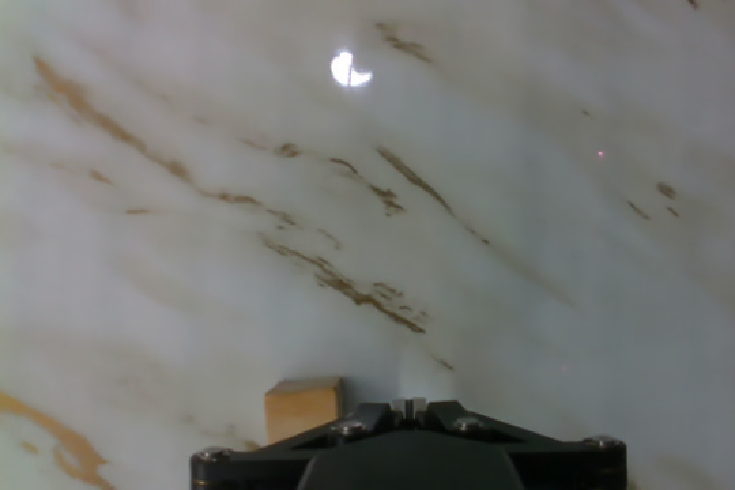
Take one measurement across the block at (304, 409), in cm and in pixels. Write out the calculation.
Real span ≈ 3.1 cm
Opposite edges: (265, 413), (341, 406)
Span in pixels = √((341 − 265)² + (413 − 406)²) = 76 px
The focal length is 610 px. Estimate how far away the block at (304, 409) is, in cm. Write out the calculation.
Depth = focal length × real span / span in pixels = 610 × 3.1 / 76 = 24.9 cm
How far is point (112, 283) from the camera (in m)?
0.285
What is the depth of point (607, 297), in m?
0.289
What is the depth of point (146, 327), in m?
0.284
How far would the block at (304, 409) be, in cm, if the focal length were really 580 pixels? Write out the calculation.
Depth = focal length × real span / span in pixels = 580 × 3.1 / 76 = 23.7 cm
